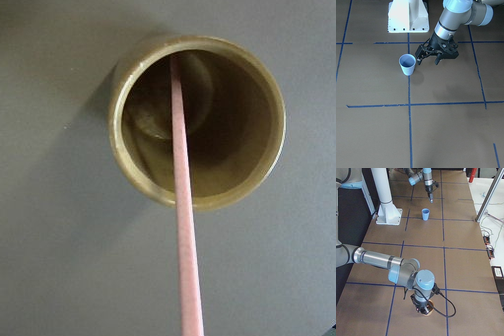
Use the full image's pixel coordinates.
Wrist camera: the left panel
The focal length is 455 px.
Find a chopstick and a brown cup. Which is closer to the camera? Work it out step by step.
Chopstick: pixel (182, 219), depth ≈ 17.0 cm
Brown cup: pixel (268, 120), depth ≈ 23.0 cm
Comparison: 17.0 < 23.0
Answer: chopstick
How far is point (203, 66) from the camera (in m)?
0.31
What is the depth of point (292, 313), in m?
0.39
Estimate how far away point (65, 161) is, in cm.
34.2
